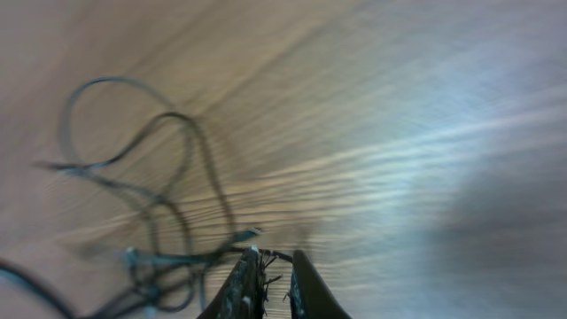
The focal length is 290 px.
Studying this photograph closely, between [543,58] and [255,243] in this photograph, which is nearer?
[543,58]

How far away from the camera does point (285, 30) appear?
11.14 inches

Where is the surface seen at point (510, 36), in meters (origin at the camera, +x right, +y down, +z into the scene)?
(0.153, -0.081, 0.189)

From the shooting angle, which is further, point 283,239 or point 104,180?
point 104,180

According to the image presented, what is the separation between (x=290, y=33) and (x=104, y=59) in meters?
0.354

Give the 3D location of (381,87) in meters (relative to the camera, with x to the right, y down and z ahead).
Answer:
(0.082, -0.058, 0.233)

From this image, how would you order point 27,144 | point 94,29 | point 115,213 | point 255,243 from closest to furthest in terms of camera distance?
point 255,243, point 115,213, point 94,29, point 27,144

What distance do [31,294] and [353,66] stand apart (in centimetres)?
79.3

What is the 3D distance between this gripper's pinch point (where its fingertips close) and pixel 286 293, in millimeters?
206

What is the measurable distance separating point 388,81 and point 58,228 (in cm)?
64.0

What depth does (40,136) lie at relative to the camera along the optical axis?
0.605 metres

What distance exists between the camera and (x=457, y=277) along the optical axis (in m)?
0.203

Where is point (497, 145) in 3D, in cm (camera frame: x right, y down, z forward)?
(14.6, -0.8, 19.2)

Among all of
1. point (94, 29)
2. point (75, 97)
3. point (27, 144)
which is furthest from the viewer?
point (27, 144)

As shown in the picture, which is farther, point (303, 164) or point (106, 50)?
point (106, 50)

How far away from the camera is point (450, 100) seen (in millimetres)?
207

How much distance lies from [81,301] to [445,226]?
0.585 m

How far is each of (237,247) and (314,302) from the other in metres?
0.263

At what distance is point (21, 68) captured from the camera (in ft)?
2.076

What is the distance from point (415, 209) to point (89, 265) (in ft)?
1.715

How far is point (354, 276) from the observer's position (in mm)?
242

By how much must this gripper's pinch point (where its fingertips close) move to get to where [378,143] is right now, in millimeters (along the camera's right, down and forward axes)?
(80, -47, 139)

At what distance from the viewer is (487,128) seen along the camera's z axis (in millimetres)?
195

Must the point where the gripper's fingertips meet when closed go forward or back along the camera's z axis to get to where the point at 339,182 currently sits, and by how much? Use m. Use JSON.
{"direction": "forward", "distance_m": 0.156}

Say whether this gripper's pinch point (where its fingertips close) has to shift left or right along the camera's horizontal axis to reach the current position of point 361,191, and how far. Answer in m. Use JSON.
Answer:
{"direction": "right", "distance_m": 0.068}

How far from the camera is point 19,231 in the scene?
2.168 feet

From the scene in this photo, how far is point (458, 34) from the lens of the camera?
0.672ft
